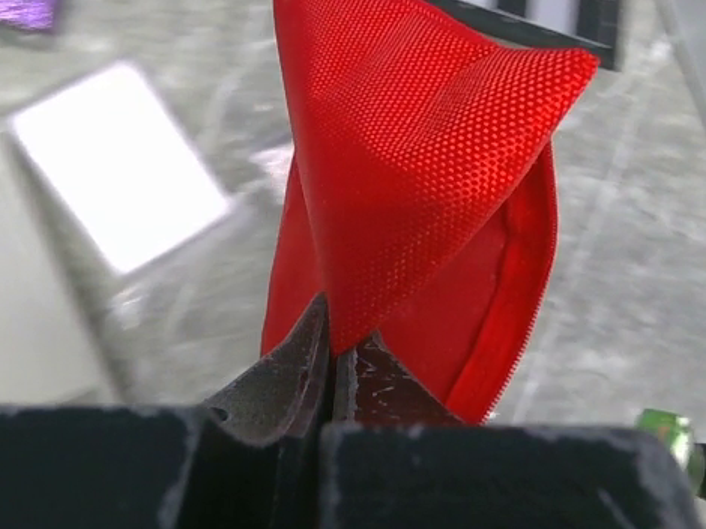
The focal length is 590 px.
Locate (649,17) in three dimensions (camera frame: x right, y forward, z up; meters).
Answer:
(0.245, 0.467, 0.204)

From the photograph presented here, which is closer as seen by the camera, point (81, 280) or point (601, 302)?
point (81, 280)

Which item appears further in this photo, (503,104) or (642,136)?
(642,136)

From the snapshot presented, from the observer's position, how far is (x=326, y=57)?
13.0 centimetres

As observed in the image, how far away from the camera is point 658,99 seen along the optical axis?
476 mm

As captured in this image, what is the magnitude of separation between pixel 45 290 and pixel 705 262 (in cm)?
51.3

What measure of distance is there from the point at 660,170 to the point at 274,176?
333 mm

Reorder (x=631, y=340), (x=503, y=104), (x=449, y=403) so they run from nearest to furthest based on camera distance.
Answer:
(x=503, y=104)
(x=449, y=403)
(x=631, y=340)

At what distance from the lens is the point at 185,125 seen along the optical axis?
326 millimetres

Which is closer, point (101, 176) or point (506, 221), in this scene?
point (506, 221)

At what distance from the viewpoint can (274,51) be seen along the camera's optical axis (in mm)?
344

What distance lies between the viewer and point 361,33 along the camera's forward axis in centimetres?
13.2

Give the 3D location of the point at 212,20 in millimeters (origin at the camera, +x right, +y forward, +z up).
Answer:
(-80, 328, 139)

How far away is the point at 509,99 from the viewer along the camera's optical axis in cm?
9.9

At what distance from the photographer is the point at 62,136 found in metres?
0.283

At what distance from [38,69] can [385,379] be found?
0.940 feet

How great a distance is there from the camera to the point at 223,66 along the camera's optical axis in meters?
0.332

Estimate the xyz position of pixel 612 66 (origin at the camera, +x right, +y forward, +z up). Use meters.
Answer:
(0.193, 0.425, 0.147)

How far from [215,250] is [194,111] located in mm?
78

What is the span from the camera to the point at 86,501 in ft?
0.104

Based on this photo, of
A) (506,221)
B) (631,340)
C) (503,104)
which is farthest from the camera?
(631,340)

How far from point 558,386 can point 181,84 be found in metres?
0.340

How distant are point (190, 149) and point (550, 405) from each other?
0.320m
